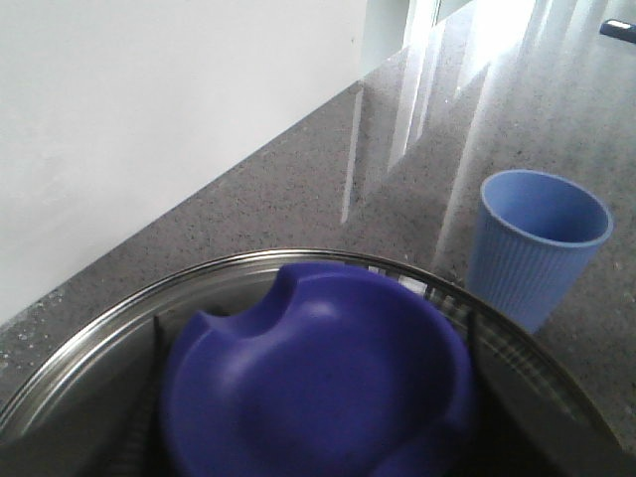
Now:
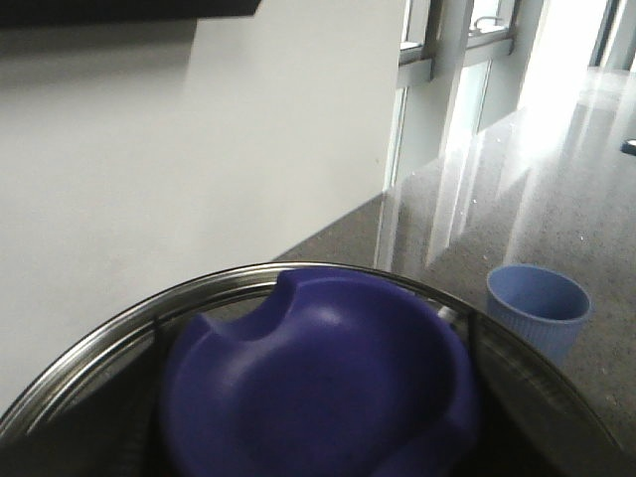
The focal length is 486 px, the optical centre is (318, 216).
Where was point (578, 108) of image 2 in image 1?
out of view
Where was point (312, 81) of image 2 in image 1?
out of view
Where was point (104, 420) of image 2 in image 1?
on the gripper
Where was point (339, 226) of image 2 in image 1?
[314, 119]
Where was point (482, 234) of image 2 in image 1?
[471, 123]
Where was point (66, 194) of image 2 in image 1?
out of view
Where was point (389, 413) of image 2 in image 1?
on the gripper
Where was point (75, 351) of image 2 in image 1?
moved
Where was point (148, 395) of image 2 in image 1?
on the gripper
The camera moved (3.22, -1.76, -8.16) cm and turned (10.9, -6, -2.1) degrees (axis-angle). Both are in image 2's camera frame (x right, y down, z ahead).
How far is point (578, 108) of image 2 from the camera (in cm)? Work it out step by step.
Match in image 1: out of view, so can't triangulate
Estimated depth ≈ 141.6 cm
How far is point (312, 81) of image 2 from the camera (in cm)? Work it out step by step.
Match in image 1: out of view, so can't triangulate
Estimated depth ≈ 56.7 cm
